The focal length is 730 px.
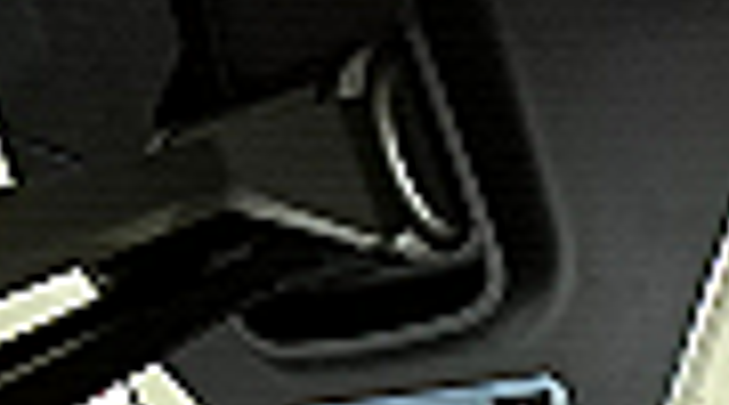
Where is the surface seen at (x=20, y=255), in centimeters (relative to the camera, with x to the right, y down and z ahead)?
(-10.7, 1.7, 25.3)

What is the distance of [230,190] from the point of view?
0.31 metres

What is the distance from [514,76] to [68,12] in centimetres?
36.2

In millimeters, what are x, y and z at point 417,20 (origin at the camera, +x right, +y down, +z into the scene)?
(29, -97, 389)

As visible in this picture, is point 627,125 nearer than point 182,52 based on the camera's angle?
Yes

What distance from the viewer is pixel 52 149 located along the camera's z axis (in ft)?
2.02

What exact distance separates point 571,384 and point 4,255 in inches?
11.66

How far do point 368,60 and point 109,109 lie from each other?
0.28 metres

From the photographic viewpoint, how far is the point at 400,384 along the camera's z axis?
48.1cm

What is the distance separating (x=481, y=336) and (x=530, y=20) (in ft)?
0.62

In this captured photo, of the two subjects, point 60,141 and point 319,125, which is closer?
point 319,125

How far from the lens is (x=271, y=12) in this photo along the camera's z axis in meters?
0.53

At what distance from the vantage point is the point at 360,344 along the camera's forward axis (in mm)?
467

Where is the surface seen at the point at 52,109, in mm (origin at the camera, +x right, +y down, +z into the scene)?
(-238, -72, 618)

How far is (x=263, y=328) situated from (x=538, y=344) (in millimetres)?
195

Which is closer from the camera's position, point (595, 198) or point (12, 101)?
point (595, 198)

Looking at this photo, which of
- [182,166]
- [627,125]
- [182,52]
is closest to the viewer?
[182,166]

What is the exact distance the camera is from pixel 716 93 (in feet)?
1.14

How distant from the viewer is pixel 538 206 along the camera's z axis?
40.1 cm

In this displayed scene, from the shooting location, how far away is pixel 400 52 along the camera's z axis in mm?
388

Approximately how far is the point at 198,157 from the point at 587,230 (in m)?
0.21

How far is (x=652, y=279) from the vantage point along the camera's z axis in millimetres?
379

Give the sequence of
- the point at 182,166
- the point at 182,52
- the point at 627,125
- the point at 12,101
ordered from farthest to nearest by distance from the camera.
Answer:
the point at 12,101
the point at 182,52
the point at 627,125
the point at 182,166
